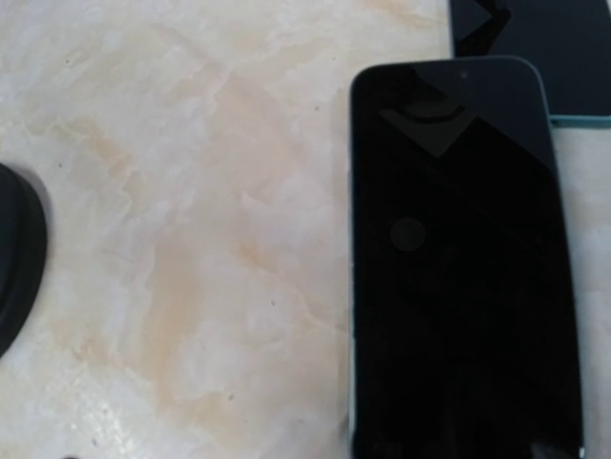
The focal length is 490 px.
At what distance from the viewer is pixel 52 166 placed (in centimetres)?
21.7

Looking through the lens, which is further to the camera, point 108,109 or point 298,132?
point 108,109

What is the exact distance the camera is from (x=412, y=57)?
19.7 centimetres

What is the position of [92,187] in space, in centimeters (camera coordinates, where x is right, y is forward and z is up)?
(-9.3, 20.6, 1.9)

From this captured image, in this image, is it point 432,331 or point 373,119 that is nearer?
point 432,331

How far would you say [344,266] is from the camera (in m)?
0.17

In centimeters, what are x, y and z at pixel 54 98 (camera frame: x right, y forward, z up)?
(-13.0, 23.6, 6.9)

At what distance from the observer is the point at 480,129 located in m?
0.16

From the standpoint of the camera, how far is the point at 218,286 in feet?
0.57

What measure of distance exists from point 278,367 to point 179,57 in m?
0.15

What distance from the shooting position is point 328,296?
6.51 inches

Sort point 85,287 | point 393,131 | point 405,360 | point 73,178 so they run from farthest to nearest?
point 73,178, point 85,287, point 393,131, point 405,360

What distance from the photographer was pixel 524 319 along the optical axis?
0.452ft

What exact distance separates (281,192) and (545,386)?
11.3 cm

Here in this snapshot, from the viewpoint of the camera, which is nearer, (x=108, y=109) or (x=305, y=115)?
(x=305, y=115)

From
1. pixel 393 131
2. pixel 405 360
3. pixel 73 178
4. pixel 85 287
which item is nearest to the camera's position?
pixel 405 360

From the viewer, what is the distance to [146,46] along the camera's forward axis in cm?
23.5

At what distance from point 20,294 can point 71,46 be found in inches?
5.78

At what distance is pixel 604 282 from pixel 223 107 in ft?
0.54

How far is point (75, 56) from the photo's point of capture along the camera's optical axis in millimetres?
246

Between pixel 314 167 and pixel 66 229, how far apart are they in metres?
0.11

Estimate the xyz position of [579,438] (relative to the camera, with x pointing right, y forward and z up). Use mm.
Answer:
(81, 123, -60)
